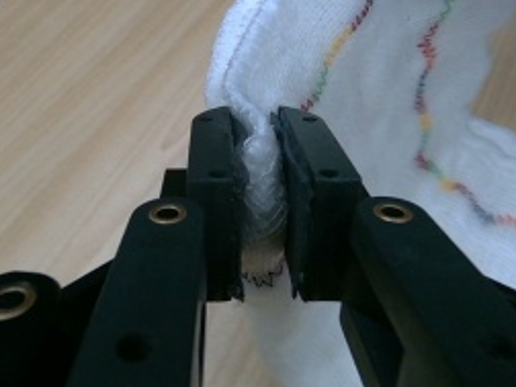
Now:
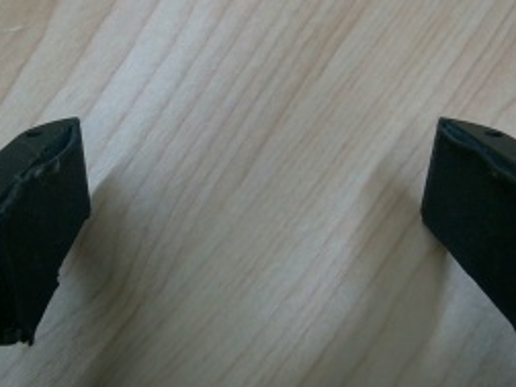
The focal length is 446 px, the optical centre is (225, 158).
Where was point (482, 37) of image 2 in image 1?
out of view
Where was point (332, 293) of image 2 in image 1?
out of view
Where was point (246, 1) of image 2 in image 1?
out of view
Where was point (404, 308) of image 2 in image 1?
out of view
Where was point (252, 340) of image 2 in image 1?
out of view
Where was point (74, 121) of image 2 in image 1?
on the gripper
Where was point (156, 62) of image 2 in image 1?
out of view
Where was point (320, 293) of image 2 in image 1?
out of view
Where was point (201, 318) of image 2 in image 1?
out of view
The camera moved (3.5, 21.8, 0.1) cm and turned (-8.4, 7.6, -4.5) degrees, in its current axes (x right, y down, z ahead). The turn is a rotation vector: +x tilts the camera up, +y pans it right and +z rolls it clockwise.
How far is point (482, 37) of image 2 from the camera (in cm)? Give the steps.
Same point in image 1: out of view, so can't triangulate
Depth by eye ≈ 12.0 cm
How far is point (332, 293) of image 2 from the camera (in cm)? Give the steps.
Same point in image 1: out of view, so can't triangulate
Depth by eye ≈ 9.5 cm
